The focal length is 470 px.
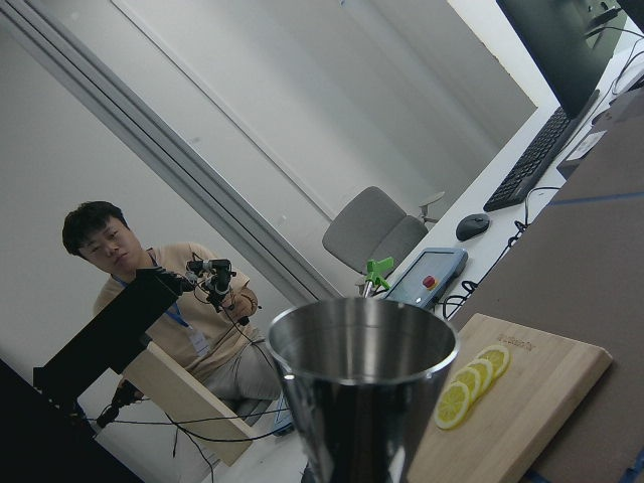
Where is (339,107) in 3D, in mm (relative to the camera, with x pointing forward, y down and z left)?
(2790, -817, -102)

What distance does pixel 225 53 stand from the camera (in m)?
2.642

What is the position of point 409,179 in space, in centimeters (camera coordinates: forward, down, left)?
(288.0, -39.7, -53.2)

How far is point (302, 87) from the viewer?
2741 millimetres

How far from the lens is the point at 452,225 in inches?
54.59

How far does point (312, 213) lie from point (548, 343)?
223.5 centimetres

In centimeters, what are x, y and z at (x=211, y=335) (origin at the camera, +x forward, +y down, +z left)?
(174.1, 34.0, 41.2)

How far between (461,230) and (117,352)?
960 millimetres

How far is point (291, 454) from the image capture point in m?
1.071

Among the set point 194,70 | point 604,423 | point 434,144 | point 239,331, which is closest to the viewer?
point 604,423

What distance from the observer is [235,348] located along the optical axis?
5.628 feet

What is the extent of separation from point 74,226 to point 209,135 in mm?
1177

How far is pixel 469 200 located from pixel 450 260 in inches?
14.75

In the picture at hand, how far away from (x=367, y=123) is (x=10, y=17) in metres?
2.369

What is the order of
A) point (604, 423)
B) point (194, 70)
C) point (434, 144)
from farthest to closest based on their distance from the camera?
point (434, 144), point (194, 70), point (604, 423)

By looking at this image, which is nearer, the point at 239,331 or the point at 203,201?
the point at 203,201

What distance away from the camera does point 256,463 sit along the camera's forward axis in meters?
1.171

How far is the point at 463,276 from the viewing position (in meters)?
1.094

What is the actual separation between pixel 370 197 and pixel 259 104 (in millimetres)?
887

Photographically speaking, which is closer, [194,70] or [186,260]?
[186,260]

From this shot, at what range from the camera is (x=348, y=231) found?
2.288m

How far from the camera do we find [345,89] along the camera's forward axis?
110.34 inches

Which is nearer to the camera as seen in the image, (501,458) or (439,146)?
(501,458)
